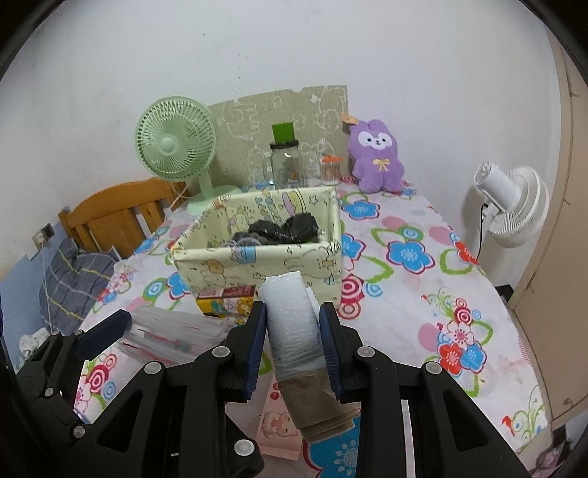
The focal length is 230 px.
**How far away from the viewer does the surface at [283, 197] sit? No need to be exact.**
The camera is 0.34 metres from the surface at [283, 197].

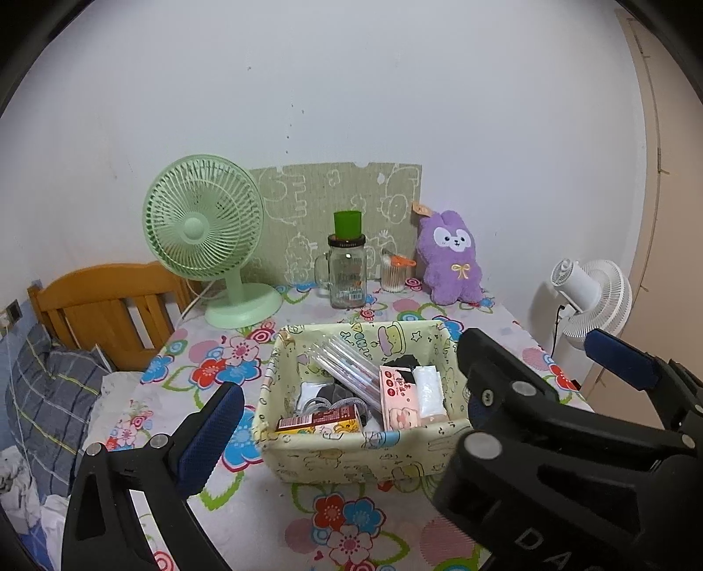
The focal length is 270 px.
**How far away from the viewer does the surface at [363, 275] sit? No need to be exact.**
The camera is 0.51 metres from the surface at [363, 275].

